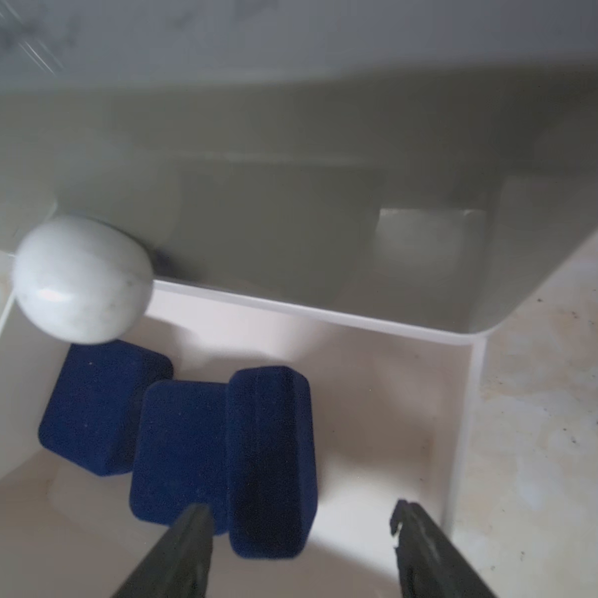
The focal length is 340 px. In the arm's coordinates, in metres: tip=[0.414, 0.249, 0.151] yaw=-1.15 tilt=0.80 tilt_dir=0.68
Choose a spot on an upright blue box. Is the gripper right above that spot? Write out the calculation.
Upright blue box: at (270, 462)
Spot straight below the gripper: (341, 477)
Offset right in the picture: about -0.019 m
Offset up in the picture: about 0.009 m
Picture right, in the arm's axes = (cos(yaw), sin(yaw)) = (cos(-1.15), sin(-1.15)) = (0.408, -0.913)
Picture up, in the arm's axes = (-sin(yaw), cos(yaw)) = (0.913, 0.408)
Move = offset right * picture right + offset up * picture up = -0.019 * (0.408, -0.913) + 0.009 * (0.913, 0.408) = (0.000, 0.021) m
Target = tip + move = (0.414, 0.249) + (0.000, 0.021) = (0.414, 0.270) m
Length of the move = sqrt(0.000^2 + 0.021^2) = 0.021 m
Lined up (within 0.02 m)? 0.021 >= 0.02, so no
